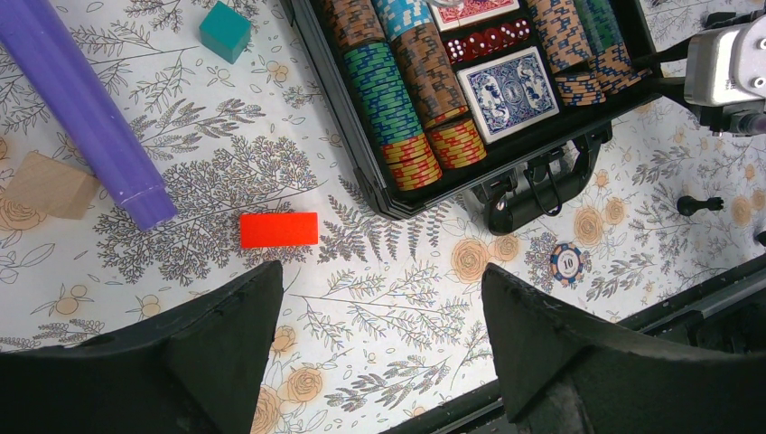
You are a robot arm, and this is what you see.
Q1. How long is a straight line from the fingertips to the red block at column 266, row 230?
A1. Approx. 6.0 in.

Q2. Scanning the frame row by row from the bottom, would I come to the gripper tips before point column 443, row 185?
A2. Yes.

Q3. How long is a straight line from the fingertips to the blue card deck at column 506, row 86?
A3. Approx. 10.2 in.

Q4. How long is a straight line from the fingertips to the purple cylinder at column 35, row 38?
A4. Approx. 9.6 in.

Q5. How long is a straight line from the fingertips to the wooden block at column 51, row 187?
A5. Approx. 8.2 in.

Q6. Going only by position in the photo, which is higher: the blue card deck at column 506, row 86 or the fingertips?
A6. The blue card deck at column 506, row 86.

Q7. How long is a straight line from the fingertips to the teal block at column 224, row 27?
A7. Approx. 8.5 in.

